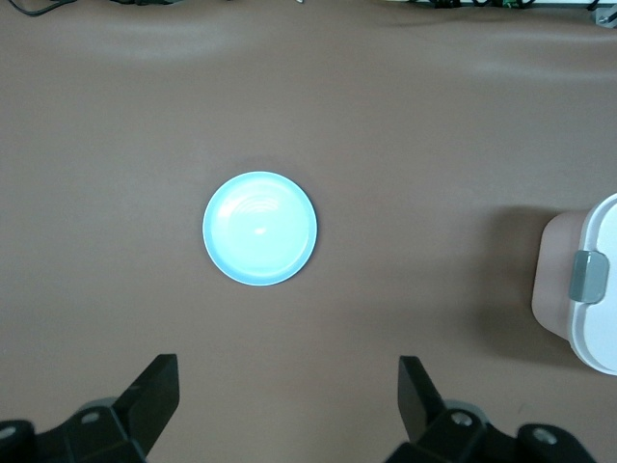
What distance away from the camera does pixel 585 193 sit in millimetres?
614

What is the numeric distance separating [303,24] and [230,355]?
0.568 meters

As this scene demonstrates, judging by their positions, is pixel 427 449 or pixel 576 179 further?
pixel 576 179

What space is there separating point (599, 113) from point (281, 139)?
0.527m

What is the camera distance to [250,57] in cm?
62.2

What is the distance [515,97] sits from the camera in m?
0.613

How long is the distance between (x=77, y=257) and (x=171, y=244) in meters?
0.164

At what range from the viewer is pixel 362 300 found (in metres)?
0.626

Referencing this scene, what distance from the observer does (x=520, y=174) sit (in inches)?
24.24

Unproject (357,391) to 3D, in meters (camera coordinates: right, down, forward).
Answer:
(0.077, 0.262, 0.628)

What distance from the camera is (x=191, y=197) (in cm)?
62.9

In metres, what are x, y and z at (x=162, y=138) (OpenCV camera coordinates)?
(-0.252, -0.164, 0.628)

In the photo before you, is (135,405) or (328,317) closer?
(135,405)

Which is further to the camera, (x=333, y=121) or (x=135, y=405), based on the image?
(x=333, y=121)

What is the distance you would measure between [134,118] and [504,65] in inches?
24.60

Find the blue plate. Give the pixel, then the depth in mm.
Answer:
(259, 228), 623 mm

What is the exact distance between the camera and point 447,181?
24.35 inches

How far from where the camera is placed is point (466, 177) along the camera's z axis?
618 millimetres
